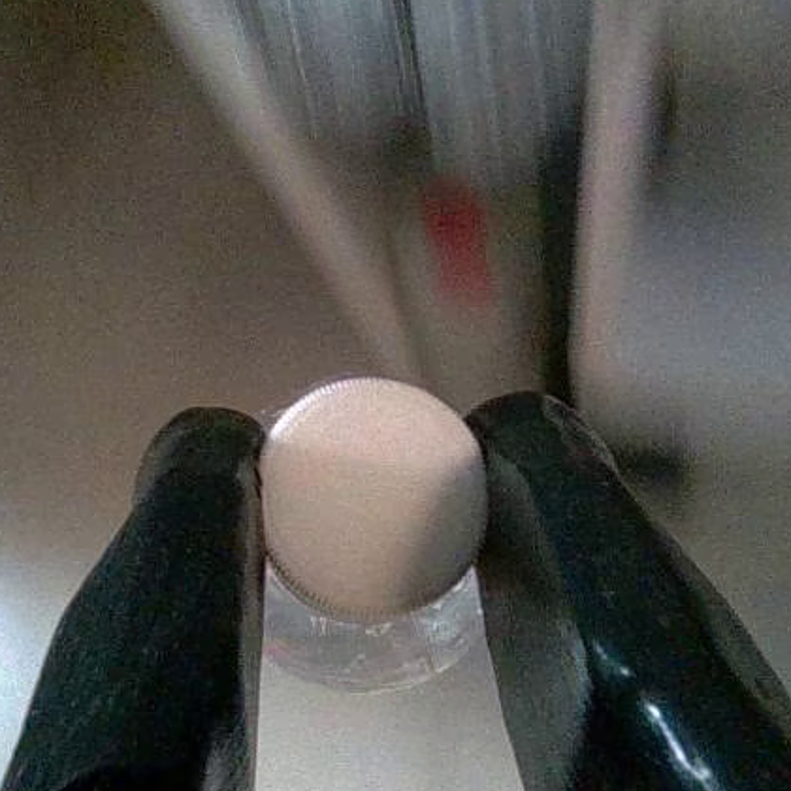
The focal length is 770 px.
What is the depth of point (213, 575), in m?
0.064
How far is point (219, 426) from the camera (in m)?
0.088
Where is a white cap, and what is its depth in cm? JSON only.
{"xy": [370, 466], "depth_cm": 8.8}
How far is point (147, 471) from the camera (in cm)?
8.3
